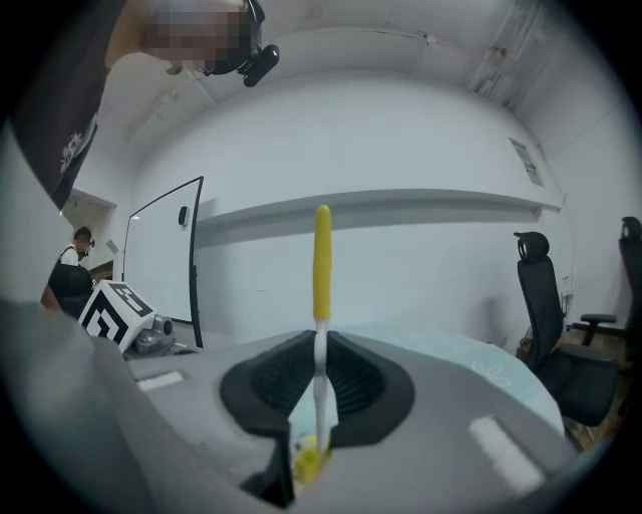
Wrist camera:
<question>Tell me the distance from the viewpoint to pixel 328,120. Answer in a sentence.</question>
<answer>From the lens, pixel 328,120 is about 0.903 m away.</answer>
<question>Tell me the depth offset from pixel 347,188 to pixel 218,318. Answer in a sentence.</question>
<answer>The range offset of pixel 218,318 beyond pixel 347,188 is 0.185 m.</answer>
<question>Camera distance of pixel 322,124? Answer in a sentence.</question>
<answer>The z-distance from the camera to pixel 322,124 is 0.902 m.</answer>
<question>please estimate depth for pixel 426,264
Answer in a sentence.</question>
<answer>From the lens, pixel 426,264 is about 0.858 m away.</answer>
